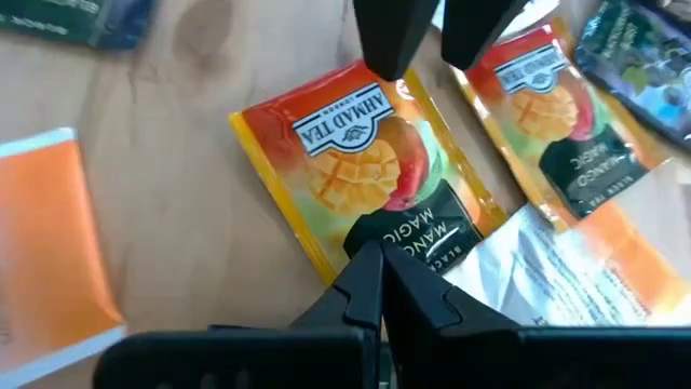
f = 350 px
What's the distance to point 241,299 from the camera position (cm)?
10 cm.
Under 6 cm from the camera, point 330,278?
No.
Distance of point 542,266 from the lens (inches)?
5 in.
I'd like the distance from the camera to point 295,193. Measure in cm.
11 cm.
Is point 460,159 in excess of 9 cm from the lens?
Yes.
